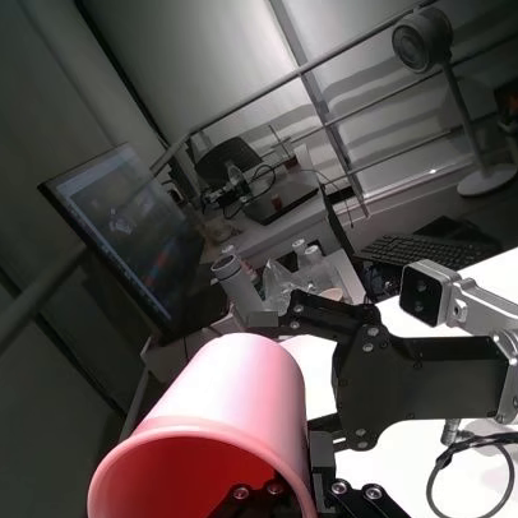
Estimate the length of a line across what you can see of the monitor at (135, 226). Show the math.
Real size ≈ 37.3 cm
Edges: (82, 165), (191, 290)
Size in pixels = sqrt((191 - 82)^2 + (290 - 165)^2) = 166 px
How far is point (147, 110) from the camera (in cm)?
325.8
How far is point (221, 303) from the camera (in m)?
1.28
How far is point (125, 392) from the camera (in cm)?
152.8
